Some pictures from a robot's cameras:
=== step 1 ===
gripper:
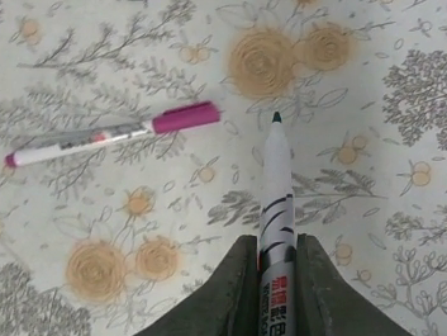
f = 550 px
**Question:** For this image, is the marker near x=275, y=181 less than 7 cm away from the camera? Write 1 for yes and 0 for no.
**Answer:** 0

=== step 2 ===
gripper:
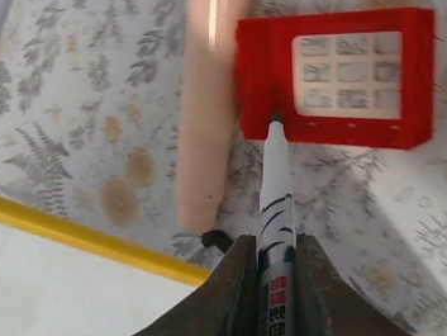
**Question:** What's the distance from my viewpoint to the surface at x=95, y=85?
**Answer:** About 42.1 cm

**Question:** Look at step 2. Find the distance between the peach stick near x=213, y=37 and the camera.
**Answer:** About 30.2 cm

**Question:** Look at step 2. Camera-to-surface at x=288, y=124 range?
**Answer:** About 31.3 cm

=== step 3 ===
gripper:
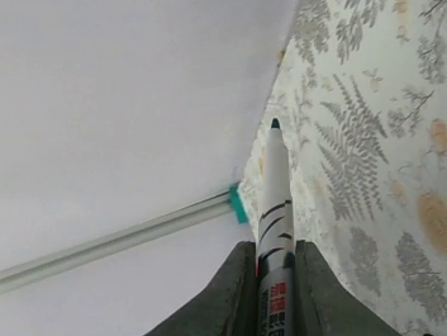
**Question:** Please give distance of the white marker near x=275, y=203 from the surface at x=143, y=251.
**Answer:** About 84.8 cm

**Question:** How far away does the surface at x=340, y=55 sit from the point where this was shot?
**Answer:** About 35.9 cm

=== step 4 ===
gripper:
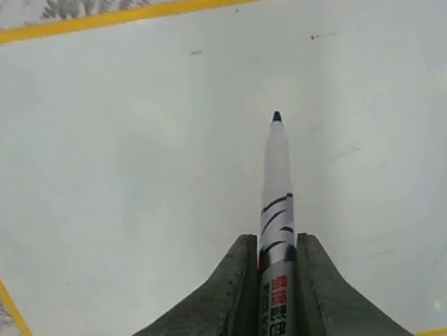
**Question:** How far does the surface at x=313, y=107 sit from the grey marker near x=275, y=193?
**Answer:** About 17.0 cm

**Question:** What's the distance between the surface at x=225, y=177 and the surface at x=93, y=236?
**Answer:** About 9.8 cm

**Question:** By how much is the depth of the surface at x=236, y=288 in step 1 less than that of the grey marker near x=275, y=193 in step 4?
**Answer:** 4.7 cm

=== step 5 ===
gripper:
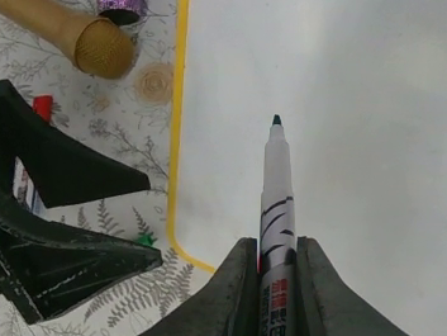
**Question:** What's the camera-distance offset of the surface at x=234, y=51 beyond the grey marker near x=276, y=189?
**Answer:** About 15.1 cm

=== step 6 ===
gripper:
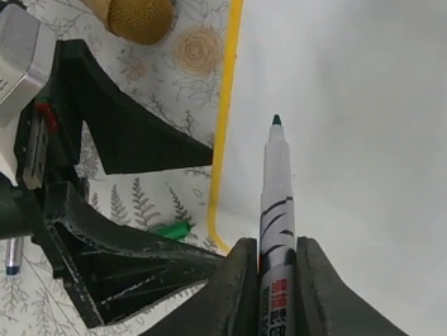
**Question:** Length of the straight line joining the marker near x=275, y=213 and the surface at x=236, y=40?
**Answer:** About 14.3 cm

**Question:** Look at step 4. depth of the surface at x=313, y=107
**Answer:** About 31.2 cm

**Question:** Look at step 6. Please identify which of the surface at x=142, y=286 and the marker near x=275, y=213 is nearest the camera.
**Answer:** The marker near x=275, y=213

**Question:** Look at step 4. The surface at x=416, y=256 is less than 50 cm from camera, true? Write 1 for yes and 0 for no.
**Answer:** 1

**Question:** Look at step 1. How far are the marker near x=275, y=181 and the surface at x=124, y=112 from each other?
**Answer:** About 22.0 cm

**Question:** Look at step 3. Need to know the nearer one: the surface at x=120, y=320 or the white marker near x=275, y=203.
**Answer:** The white marker near x=275, y=203

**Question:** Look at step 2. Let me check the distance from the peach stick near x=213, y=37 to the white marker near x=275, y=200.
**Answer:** About 17.2 cm

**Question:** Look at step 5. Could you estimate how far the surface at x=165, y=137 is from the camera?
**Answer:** About 47.7 cm

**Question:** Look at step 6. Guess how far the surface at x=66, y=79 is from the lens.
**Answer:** About 33.4 cm

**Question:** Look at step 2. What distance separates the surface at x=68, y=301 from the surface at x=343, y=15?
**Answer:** About 17.2 cm

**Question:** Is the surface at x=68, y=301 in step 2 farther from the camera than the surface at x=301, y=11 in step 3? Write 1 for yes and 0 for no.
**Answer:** 0

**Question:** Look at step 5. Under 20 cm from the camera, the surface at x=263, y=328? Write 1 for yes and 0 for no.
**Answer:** 1

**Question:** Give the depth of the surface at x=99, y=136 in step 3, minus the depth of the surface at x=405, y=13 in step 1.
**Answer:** 21.0 cm

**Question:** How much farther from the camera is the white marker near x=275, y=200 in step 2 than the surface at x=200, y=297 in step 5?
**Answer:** 5.1 cm

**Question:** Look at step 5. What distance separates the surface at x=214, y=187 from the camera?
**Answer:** About 37.1 cm

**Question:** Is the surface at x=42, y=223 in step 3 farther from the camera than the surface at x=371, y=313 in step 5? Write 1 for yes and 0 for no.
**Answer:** 1

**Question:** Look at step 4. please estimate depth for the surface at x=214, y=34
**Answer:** About 29.4 cm

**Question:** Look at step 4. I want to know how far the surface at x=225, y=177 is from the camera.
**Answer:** About 34.0 cm

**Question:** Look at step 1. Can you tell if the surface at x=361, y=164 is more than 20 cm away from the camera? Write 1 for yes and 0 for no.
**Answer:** 1

